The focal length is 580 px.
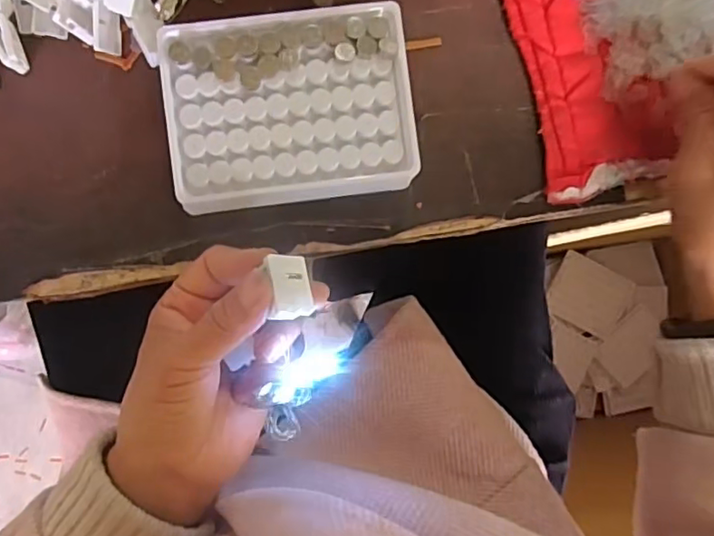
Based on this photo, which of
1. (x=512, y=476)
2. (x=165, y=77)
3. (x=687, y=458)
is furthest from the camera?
(x=512, y=476)

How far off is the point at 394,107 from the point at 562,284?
0.788 m

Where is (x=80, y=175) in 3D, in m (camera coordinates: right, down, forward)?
(-0.162, -0.054, 0.323)

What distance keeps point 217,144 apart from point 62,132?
100mm

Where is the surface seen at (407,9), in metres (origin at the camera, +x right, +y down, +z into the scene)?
(0.028, -0.152, 0.352)

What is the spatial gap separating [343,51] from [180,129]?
3.79 inches

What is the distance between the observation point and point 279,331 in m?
0.267

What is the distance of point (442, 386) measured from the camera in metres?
0.407

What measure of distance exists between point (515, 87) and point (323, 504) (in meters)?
0.261

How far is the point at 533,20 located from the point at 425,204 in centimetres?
12.4

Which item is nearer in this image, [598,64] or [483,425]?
[598,64]

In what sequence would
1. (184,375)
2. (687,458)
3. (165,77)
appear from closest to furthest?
1. (184,375)
2. (165,77)
3. (687,458)

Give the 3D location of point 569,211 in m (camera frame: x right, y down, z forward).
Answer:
(0.124, -0.033, 0.361)

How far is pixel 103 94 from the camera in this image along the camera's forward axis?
0.328m

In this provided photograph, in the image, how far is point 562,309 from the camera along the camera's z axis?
103.4 centimetres

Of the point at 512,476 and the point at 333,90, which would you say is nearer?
the point at 333,90

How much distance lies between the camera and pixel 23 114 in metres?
0.320

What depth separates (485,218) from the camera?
13.93 inches

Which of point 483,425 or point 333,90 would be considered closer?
point 333,90

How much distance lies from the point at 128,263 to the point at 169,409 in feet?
0.376

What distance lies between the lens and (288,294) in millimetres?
244

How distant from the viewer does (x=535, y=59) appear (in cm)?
35.7

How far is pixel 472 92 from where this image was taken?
1.172 ft
